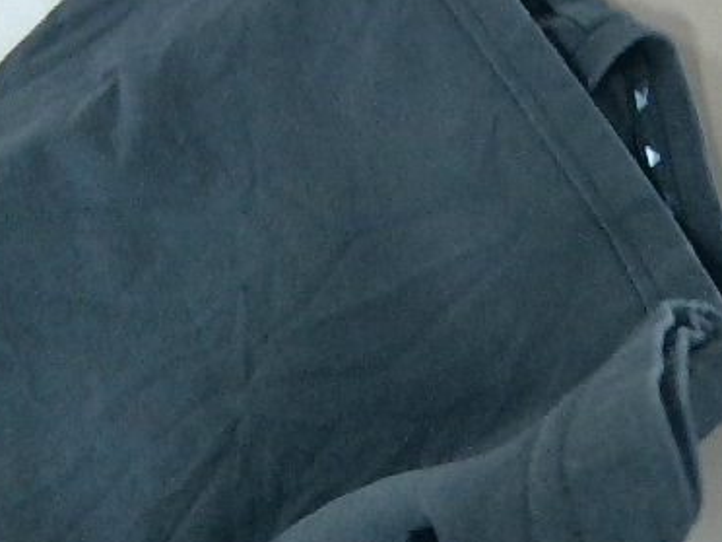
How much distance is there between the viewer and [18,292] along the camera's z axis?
41.3 centimetres

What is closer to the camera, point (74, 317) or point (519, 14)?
point (519, 14)

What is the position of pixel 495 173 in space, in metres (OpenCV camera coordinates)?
(0.050, -0.036, 0.331)

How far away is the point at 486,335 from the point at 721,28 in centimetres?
13.6

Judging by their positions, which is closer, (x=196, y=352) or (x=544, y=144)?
(x=544, y=144)

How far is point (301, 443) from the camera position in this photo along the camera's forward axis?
0.348 m

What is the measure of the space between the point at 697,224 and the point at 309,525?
0.167 metres

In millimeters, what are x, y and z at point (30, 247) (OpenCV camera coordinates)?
(-148, -11, 412)

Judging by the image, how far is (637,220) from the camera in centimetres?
30.0

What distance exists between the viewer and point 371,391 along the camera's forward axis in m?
0.339

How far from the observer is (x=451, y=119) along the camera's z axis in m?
0.343

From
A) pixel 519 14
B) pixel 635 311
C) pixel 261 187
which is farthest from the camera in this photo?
pixel 261 187

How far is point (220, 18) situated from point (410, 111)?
0.100 metres

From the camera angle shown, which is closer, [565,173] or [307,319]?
[565,173]

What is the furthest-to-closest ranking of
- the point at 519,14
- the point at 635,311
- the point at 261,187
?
the point at 261,187, the point at 519,14, the point at 635,311

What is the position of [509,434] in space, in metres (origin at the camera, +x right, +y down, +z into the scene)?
(0.052, 0.057, 0.312)

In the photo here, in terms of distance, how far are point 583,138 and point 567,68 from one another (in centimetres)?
2.7

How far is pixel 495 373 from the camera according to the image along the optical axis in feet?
1.045

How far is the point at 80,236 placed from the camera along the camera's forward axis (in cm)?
40.4

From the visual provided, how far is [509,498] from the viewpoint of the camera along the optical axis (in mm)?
141

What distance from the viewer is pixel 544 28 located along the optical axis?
330 mm

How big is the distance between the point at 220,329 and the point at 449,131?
12.3cm

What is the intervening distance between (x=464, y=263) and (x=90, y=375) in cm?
17.6
